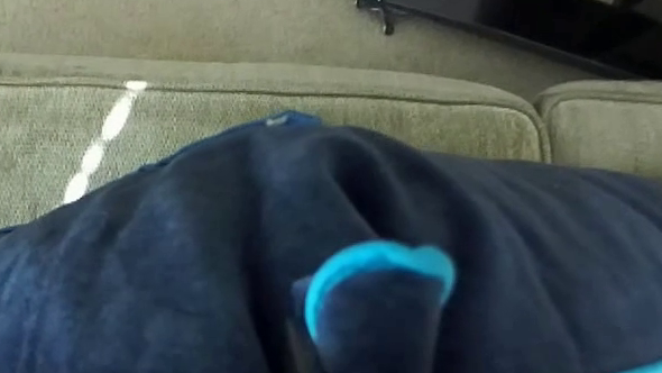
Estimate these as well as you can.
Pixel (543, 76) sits 116.3 cm from the camera.
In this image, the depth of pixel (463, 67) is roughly 115.6 cm.
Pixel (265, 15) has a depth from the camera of 113.4 cm.
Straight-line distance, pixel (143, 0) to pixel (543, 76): 54.0 cm.
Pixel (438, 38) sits 115.6 cm from the camera.
